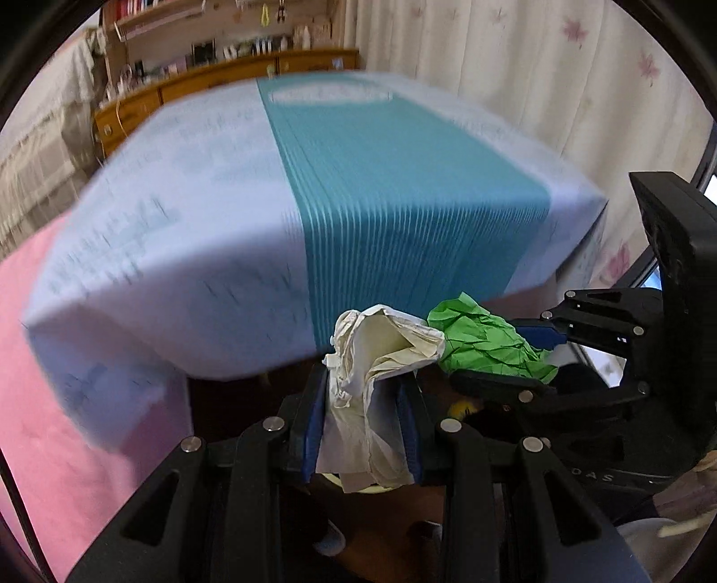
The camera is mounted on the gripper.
Q: how far apart pixel (320, 190) and pixel (174, 159)
Answer in inches. Tell me briefly.
A: Roughly 6.9 inches.
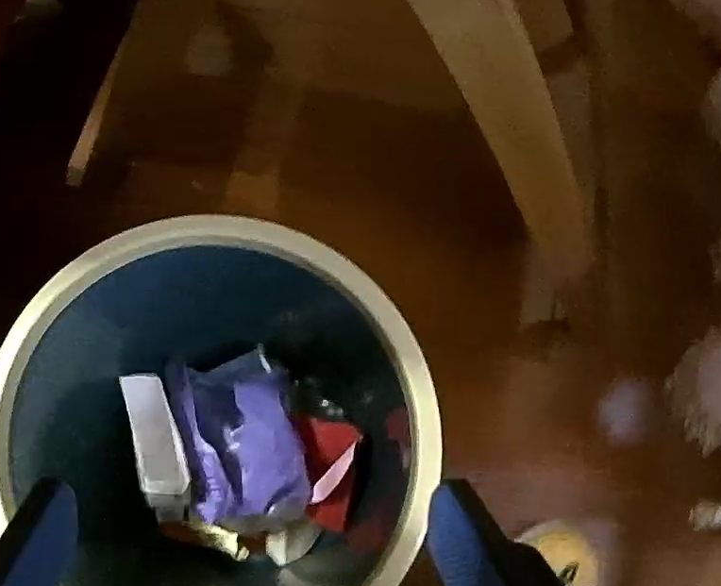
Q: how far apart pixel (310, 556) and pixel (504, 217)
Answer in inches. Tell me briefly.
A: Roughly 14.8 inches.
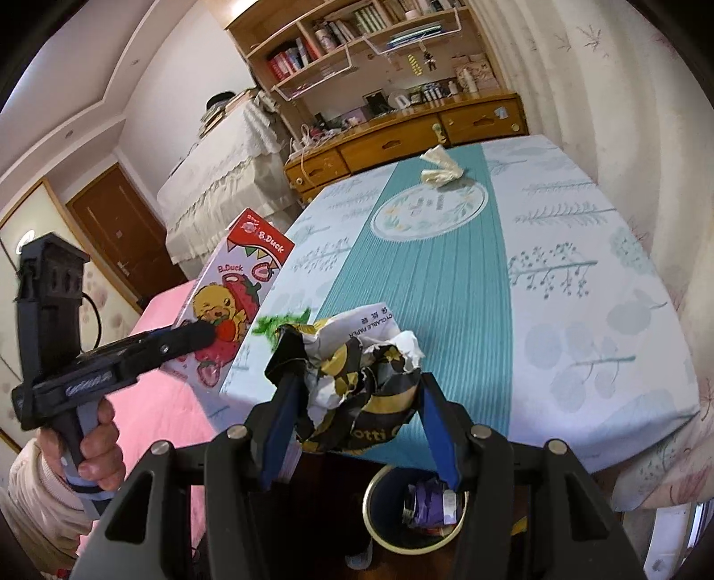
Q: how far apart pixel (458, 210) and pixel (392, 403)
Answer in inches. Tell me briefly.
A: Roughly 13.6 inches.
